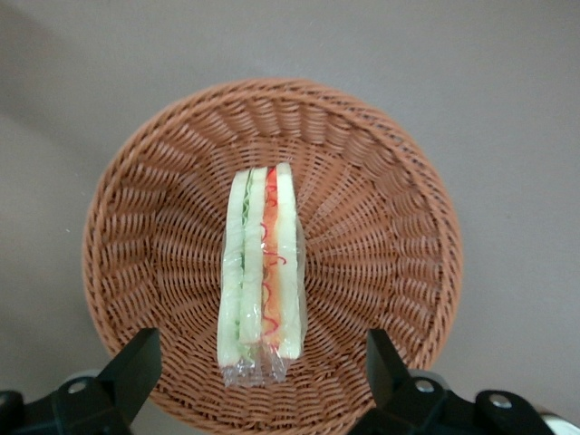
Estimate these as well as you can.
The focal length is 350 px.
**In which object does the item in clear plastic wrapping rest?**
In the round wicker basket

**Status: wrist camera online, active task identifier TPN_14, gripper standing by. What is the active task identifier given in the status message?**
TPN_14

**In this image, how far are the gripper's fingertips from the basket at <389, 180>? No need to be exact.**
7 in from the fingertips.

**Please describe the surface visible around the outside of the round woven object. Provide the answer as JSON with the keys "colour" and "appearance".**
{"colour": "grey", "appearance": "plain and smooth"}

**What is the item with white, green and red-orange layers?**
It is a sandwich wrapped in clear plastic.

